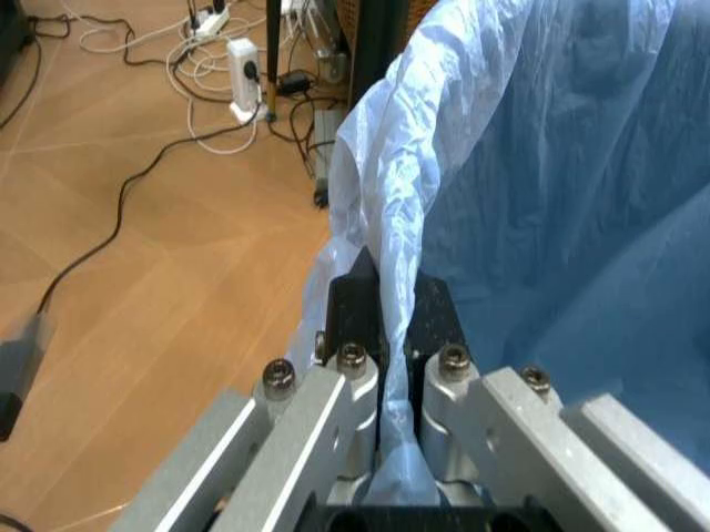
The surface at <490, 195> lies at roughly 179mm from the camera.
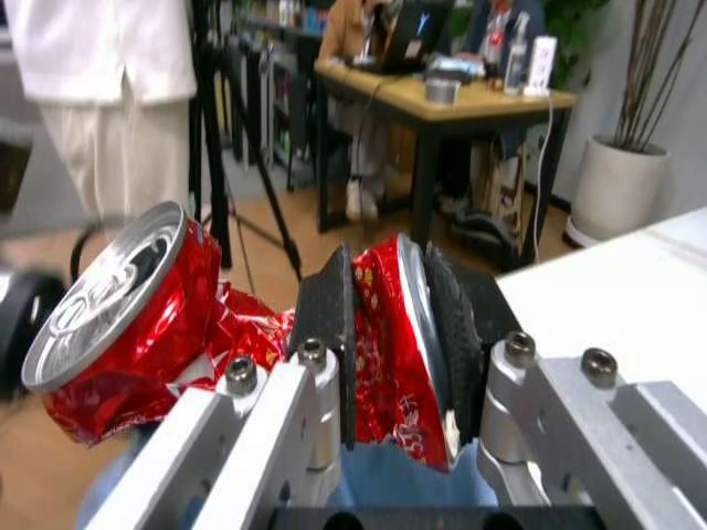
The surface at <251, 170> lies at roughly 2845mm from the camera.
